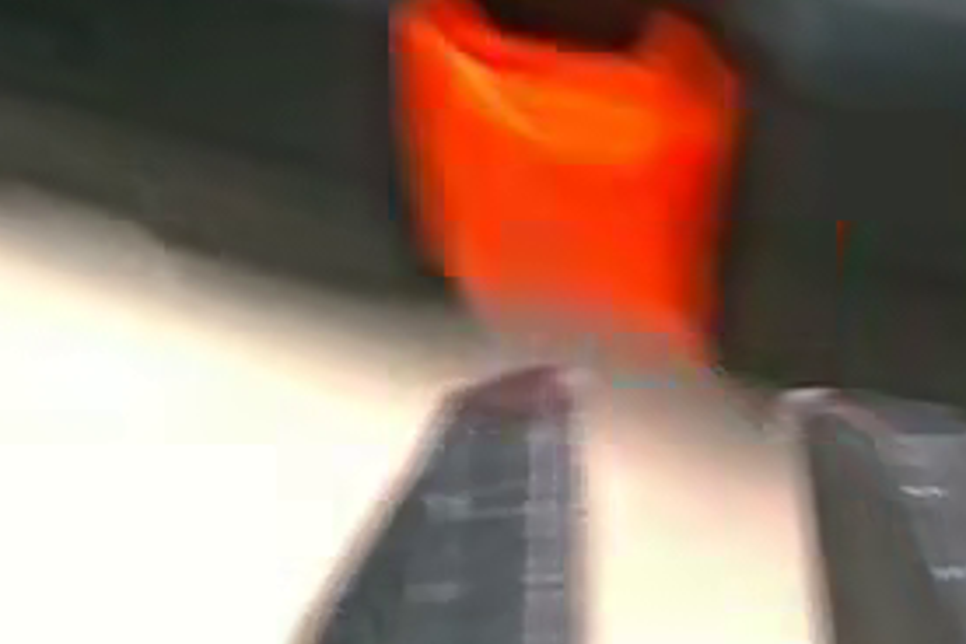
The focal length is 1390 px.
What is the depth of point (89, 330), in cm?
19.6
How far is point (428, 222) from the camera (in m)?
0.161
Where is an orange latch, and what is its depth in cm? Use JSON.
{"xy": [568, 169], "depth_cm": 14.3}
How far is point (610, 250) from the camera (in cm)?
15.0
